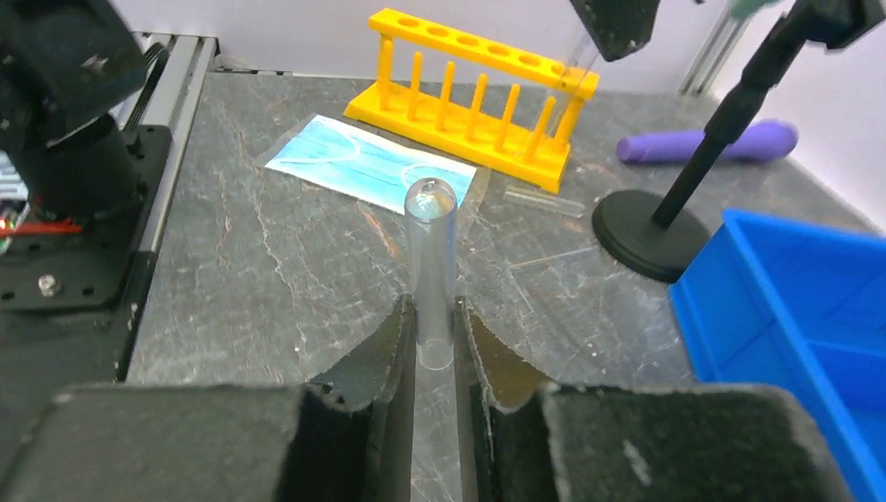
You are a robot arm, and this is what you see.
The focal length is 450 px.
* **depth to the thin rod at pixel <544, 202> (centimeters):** 42.5
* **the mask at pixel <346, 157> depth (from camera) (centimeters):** 42.1
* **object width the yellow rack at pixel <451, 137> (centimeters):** 11.3
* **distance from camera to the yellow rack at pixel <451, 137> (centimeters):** 45.4
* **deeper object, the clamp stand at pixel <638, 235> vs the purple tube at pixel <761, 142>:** purple tube
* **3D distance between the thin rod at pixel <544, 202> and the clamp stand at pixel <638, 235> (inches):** 3.5
